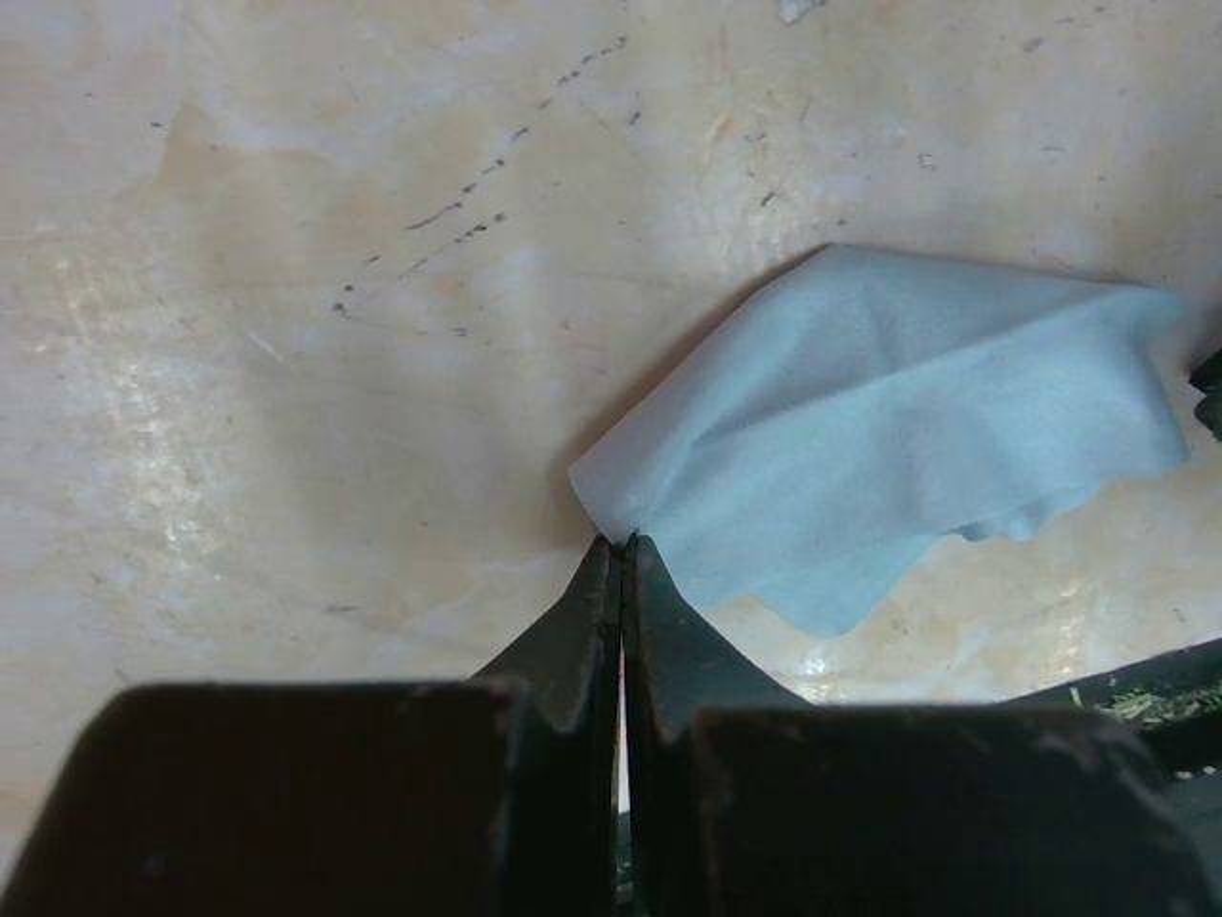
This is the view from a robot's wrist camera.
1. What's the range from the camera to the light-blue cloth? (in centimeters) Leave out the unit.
14.6
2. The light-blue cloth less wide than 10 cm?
yes
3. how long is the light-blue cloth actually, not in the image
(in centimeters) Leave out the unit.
11.5
